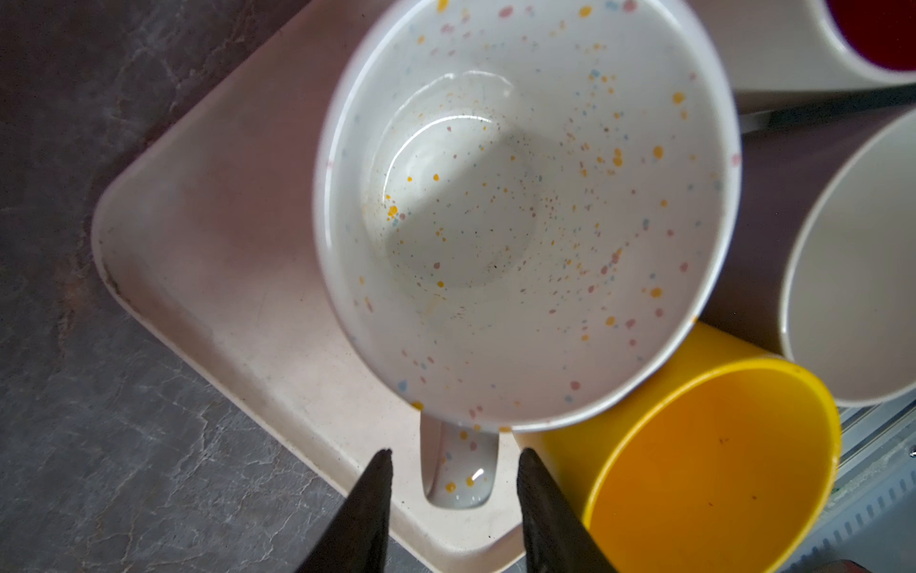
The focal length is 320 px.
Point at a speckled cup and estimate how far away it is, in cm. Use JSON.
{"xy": [478, 247], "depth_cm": 13.7}
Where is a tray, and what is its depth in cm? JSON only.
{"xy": [202, 223], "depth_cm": 13.7}
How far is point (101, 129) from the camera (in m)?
0.127
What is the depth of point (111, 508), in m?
0.165
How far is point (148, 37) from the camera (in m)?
0.122
